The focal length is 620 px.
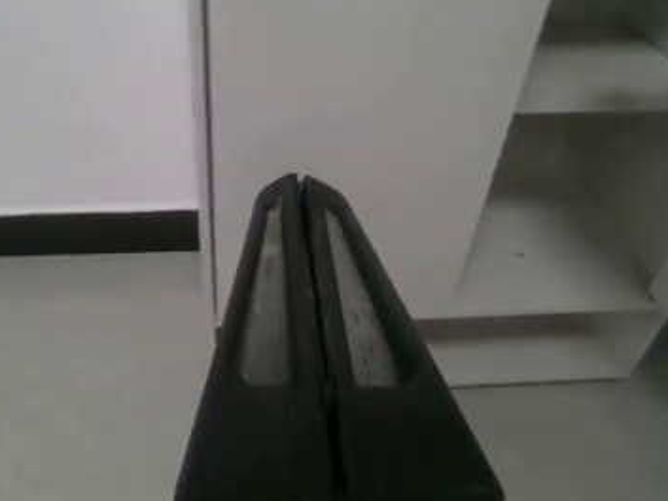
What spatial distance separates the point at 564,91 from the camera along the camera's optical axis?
654 millimetres

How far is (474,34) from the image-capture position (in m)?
0.49

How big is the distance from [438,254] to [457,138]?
13.6cm

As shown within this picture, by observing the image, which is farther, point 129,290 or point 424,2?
point 129,290

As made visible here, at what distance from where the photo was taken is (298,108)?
0.50 metres

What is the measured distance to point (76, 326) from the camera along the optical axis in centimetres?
78.6

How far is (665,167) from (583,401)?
1.021 feet

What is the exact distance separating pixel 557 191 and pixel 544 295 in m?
0.20

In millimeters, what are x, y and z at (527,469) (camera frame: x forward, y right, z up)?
(764, 222, -258)

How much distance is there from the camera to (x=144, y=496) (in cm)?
65.8

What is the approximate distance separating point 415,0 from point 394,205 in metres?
0.19

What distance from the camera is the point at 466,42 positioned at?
49.1 cm

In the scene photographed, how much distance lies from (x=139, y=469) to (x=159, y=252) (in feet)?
1.07

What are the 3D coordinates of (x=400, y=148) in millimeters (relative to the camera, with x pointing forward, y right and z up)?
(545, 55, 90)

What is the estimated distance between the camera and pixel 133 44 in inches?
27.95

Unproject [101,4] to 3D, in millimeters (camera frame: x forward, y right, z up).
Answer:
(673, -274, 290)

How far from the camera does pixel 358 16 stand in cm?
45.7

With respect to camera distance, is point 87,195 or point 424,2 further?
point 87,195

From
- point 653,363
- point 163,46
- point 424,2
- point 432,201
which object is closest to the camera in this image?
point 424,2

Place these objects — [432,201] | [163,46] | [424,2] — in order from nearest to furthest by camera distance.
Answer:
1. [424,2]
2. [432,201]
3. [163,46]

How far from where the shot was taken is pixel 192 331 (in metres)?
0.81

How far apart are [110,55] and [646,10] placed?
648mm

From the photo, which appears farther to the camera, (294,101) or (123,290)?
(123,290)
